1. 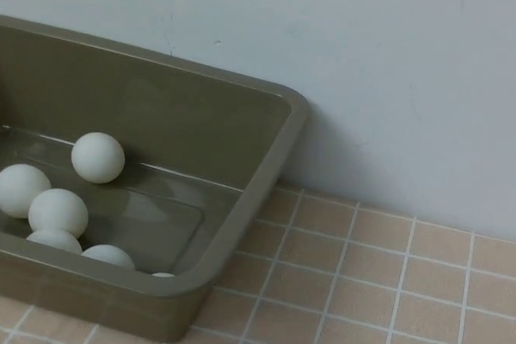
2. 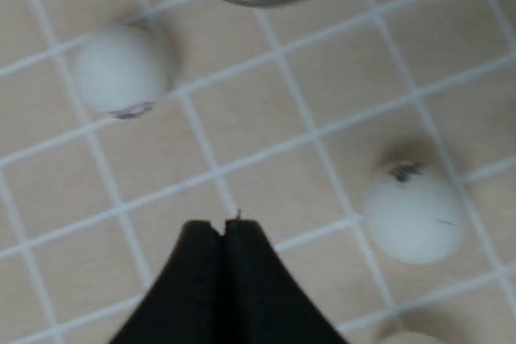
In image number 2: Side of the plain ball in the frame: left.
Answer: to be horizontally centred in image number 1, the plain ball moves right.
